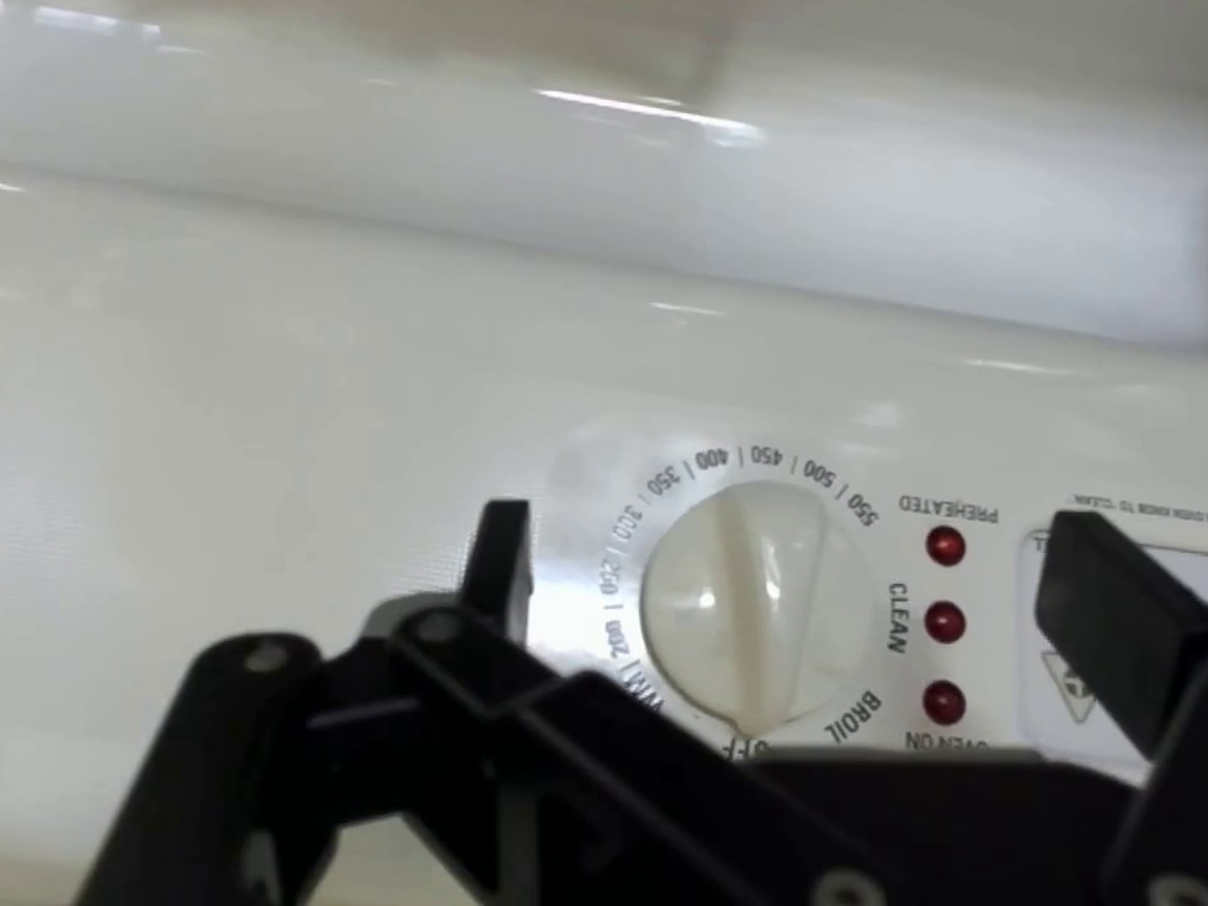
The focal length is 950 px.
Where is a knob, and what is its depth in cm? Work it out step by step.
Location: (756, 605)
Edge pixels: (692, 508), (820, 705)
Size in pixels = sqrt((820 - 692)^2 + (705 - 508)^2) = 235 px
Physical size: about 5.1 cm
Depth = focal length * physical size / size in pixels = 950 * 5.1 / 235 = 20.6 cm
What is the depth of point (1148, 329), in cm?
35.3
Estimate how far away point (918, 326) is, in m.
0.25
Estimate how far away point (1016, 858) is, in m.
0.08
